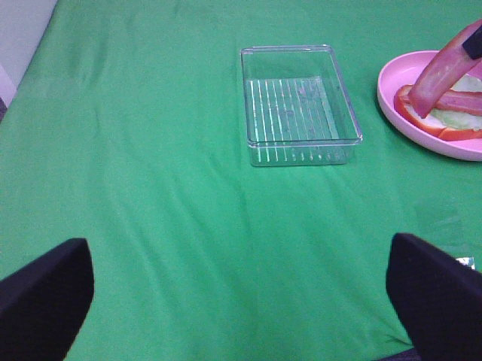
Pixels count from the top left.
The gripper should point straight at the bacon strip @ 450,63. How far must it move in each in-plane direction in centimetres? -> 25.2 centimeters to the right and 2.7 centimeters up.
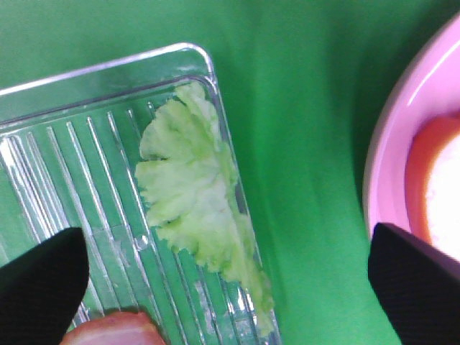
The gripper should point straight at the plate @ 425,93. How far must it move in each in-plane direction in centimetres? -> 9.4 centimeters to the right and 4.0 centimeters up.
